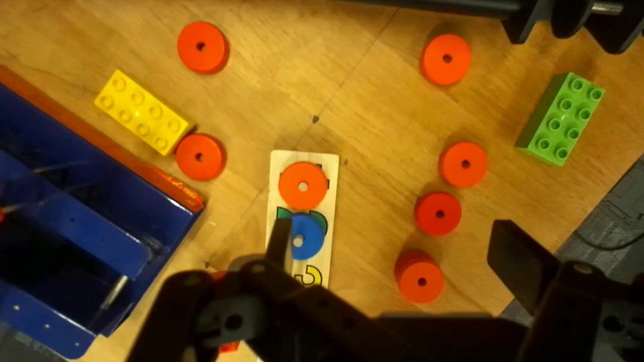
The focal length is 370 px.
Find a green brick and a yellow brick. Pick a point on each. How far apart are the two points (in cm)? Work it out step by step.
Green brick: pixel (561, 119), depth ≈ 27.6 cm
Yellow brick: pixel (143, 111), depth ≈ 27.0 cm
Offset in the image plane ≈ 30.9 cm
Depth offset = 27.6 − 27.0 = 0.6 cm
Distance = √(offset in the image plane² + depth offset²) = √(30.9² + 0.6²) = 30.9 cm
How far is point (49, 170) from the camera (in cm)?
24.6
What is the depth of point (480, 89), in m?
0.290
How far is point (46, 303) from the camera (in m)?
0.228
